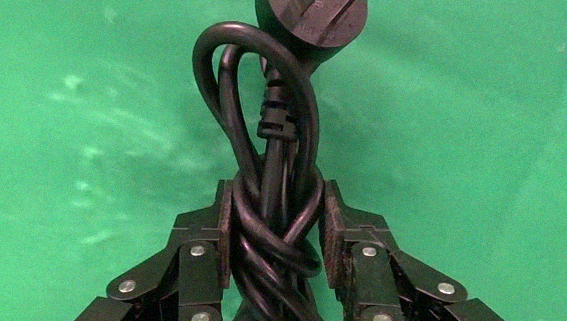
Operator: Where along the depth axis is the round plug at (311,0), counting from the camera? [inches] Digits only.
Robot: 5.5
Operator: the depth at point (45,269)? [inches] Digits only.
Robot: 8.6
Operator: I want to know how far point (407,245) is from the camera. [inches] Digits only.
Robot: 9.5
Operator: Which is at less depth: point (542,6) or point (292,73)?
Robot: point (292,73)
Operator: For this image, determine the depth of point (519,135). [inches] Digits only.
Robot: 9.6
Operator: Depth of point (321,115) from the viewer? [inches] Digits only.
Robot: 9.0
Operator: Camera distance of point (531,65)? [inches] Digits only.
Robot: 9.5
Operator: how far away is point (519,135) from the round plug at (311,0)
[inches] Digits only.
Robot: 6.3
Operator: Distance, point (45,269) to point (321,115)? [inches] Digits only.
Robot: 6.5
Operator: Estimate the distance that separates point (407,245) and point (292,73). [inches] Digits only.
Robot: 5.5
